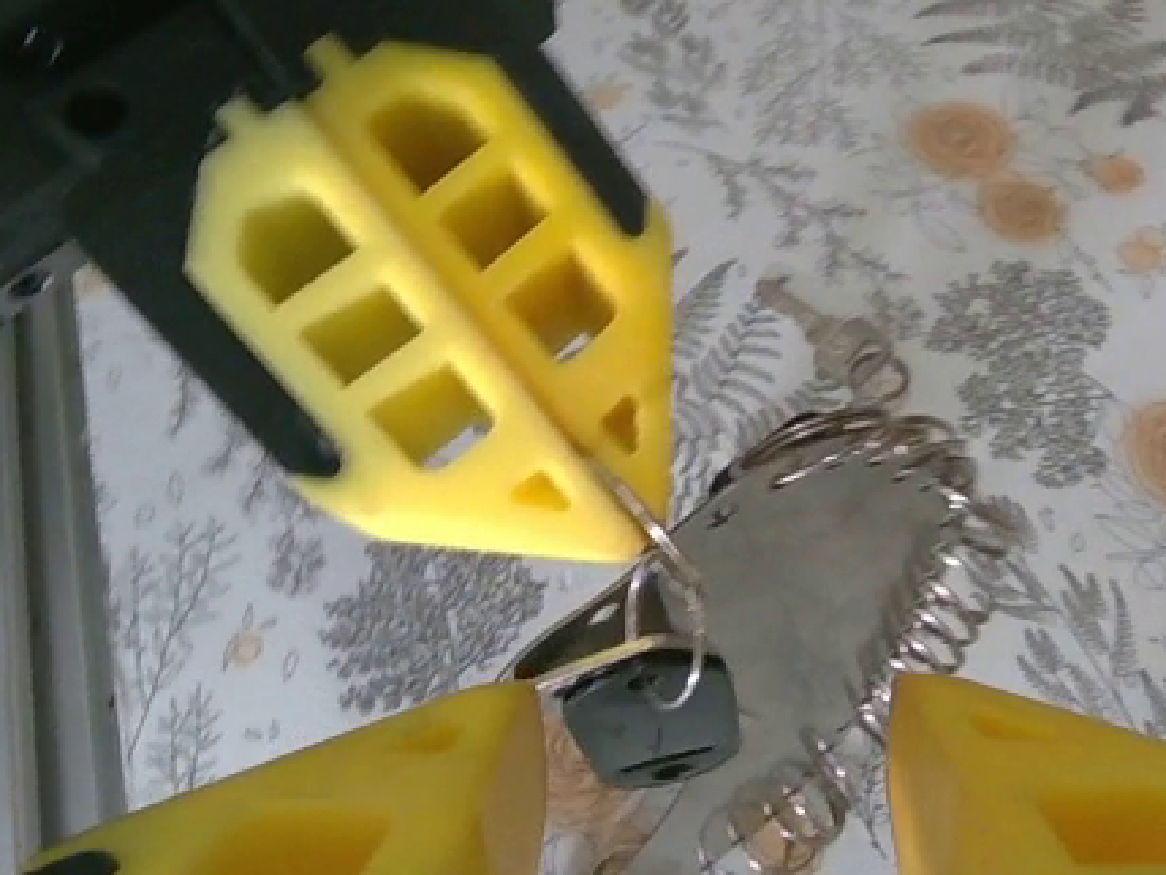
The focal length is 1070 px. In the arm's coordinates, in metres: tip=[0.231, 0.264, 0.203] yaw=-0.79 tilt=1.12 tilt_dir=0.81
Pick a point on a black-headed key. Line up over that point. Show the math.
Black-headed key: pixel (642, 716)
Spot straight below the gripper: below the image
Error right in the image: about -0.011 m
Error up in the image: about 0.016 m
Image right, in the arm's axes = (cos(yaw), sin(yaw)) = (cos(-0.79), sin(-0.79)) = (0.704, -0.710)
Image up, in the arm's axes = (-sin(yaw), cos(yaw)) = (0.710, 0.704)
Move = error right * image right + error up * image up = -0.011 * (0.704, -0.710) + 0.016 * (0.710, 0.704) = (0.004, 0.019) m
Target = tip + move = (0.231, 0.264) + (0.004, 0.019) = (0.235, 0.283) m
Length of the move = sqrt(0.004^2 + 0.019^2) = 0.019 m
Lined up before moving (within 0.02 m)? 0.019 < 0.02, so yes
